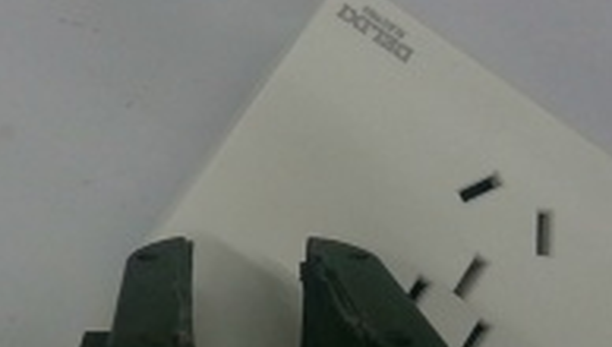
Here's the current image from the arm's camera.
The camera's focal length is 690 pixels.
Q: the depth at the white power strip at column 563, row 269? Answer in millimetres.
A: 125
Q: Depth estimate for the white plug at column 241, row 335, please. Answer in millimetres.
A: 109
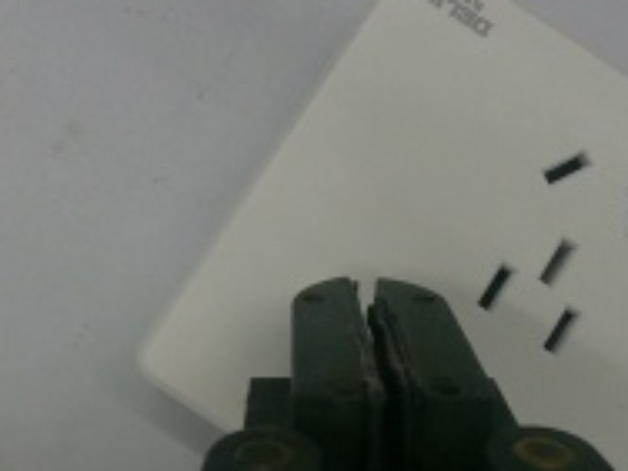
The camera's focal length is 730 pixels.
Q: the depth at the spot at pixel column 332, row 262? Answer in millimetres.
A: 115
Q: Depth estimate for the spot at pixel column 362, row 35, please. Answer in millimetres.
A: 121
